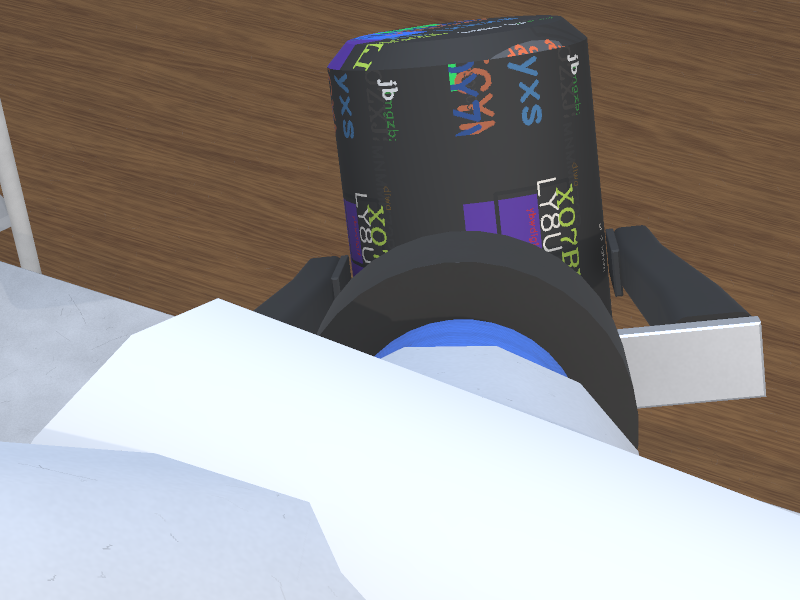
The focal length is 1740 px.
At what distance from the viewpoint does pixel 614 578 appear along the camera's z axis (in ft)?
0.59

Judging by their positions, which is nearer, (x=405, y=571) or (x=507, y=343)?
(x=405, y=571)

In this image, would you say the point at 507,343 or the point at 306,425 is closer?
the point at 306,425

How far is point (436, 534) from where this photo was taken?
0.19 m

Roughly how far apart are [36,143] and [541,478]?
2.46m

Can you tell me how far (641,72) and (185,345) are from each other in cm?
250.4

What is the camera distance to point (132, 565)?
0.17 meters

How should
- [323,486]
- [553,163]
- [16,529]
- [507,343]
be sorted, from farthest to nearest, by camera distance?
[553,163]
[507,343]
[323,486]
[16,529]

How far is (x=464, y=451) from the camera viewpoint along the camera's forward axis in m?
0.20

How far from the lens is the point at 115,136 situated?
2587 mm

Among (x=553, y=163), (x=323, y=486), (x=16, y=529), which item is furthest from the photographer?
(x=553, y=163)

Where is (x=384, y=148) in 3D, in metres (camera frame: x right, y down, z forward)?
(-0.004, -0.040, 0.459)

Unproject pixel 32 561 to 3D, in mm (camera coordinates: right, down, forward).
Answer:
(-35, 25, 166)

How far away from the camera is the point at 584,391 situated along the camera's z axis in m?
0.27

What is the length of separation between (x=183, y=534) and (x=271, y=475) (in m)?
0.02

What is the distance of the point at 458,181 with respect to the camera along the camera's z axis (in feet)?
1.49

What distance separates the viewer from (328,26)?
2780mm

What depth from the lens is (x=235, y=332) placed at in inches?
8.54

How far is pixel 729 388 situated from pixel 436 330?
7.5cm

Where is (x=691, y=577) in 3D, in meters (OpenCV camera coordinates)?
(0.030, 0.029, 0.180)

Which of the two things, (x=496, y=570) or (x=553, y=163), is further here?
(x=553, y=163)

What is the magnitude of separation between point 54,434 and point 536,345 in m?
0.14

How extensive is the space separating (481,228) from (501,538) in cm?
27.5
